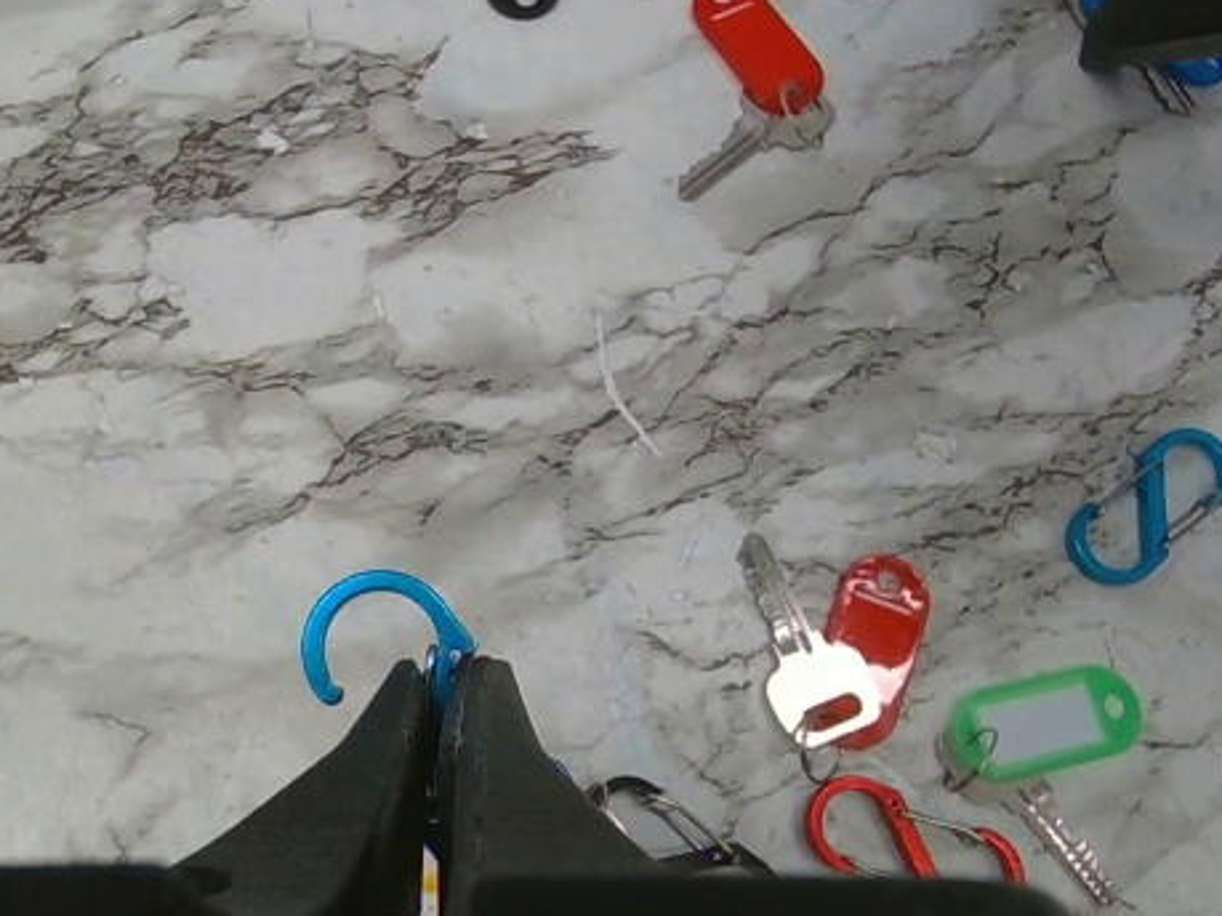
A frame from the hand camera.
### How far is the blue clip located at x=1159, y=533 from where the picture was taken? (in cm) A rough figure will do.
~26 cm

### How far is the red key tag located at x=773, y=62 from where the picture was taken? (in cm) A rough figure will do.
~29 cm

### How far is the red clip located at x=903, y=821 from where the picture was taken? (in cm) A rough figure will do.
~24 cm

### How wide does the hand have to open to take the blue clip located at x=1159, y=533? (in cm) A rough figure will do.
~2 cm

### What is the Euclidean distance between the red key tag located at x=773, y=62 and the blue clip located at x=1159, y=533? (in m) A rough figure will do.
~0.16 m

